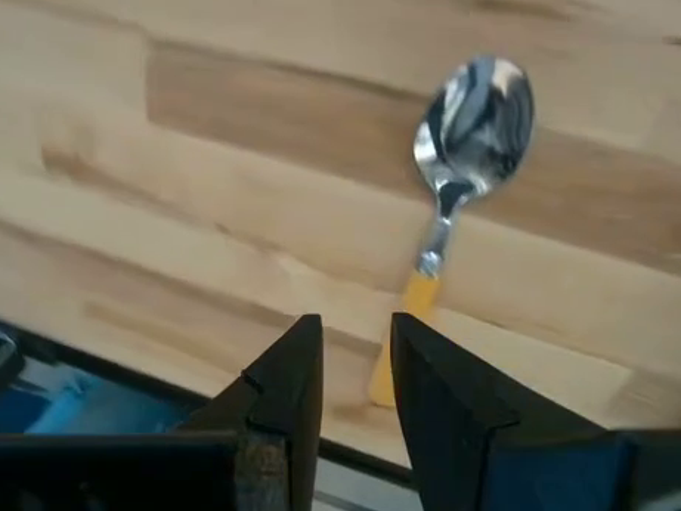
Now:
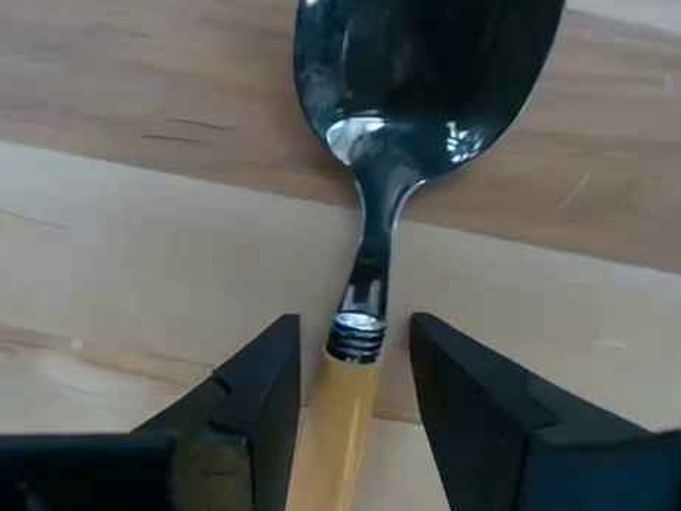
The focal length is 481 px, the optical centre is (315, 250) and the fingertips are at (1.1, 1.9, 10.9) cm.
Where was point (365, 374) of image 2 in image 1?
[431, 282]
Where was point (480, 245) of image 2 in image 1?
[503, 230]
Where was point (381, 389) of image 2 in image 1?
[438, 293]
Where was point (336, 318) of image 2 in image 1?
[419, 253]
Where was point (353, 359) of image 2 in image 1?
[425, 273]
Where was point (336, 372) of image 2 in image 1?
[415, 278]
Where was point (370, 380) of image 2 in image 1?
[434, 285]
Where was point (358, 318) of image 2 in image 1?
[430, 254]
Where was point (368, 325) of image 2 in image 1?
[435, 258]
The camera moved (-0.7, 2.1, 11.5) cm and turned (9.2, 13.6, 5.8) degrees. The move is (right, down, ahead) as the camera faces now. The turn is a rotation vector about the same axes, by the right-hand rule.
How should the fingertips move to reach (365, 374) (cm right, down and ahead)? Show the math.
Same point in image 1: (431, 282)
Lens distortion: small
Corrected for the turn = (431, 282) rotated by (-9.2, -13.6, -5.8) degrees = (322, 353)
Shift in x = 322 - 365 = -43 px
Pixels from centre = 322 - 315 = 7 px
Depth = (focal length × move right - pixels from centre × move ahead) / shift = (481 × (-0.7) - 7 × 11.5) / (-43) = (-336.7 - 80.5) / (-43) = -417.2 / (-43) = 9.7 cm
Right of the camera = (x - centre x) × depth / focal length = (365 - 315) × 9.7 / 481 = 1.0 cm
Down from the camera = (y - centre y) × depth / focal length = (374 - 250) × 9.7 / 481 = 2.5 cm
From the fingertips = (right, down, depth) - fingertips = (1.0, 2.5, 9.7) - (1.1, 1.9, 10.9) = (-0.1, 0.6, -1.2) cm
Would closing now pinch that exact spot? yes
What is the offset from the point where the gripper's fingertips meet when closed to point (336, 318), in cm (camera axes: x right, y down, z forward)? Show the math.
Same point in image 1: (419, 253)
Lens distortion: small, but there's too little parallax to triangulate reliably
Depth ≈ 10.0 cm
Right of the camera = (x - centre x) × depth / focal length = (336 - 315) × 10.0 / 481 = 0.4 cm
Down from the camera = (y - centre y) × depth / focal length = (318 - 250) × 10.0 / 481 = 1.4 cm
From the fingertips = (right, down, depth) - fingertips = (0.4, 1.4, 10.0) - (1.1, 1.9, 10.9) = (-0.7, -0.5, -0.9) cm
Would closing now pinch that exact spot? yes
